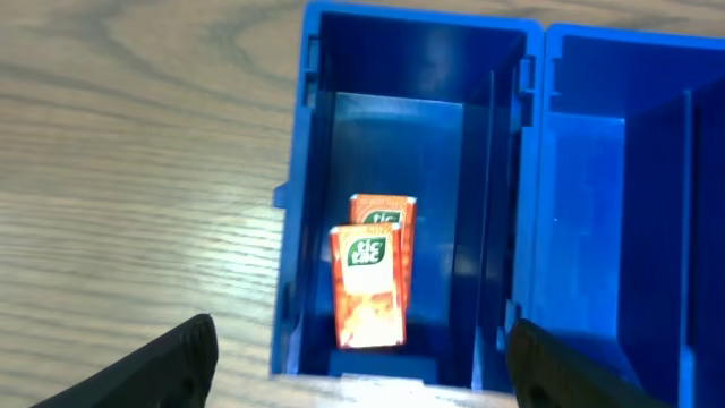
Tell me whether the blue three-compartment tray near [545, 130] sits left of the fingers. Format: JSON
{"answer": false}

Camera-to-blue three-compartment tray range (cm)? No need to be exact. Format: JSON
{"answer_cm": 15}

wrist camera: gripper needs up or down to point at the blue three-compartment tray? Format: JSON
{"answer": "up"}

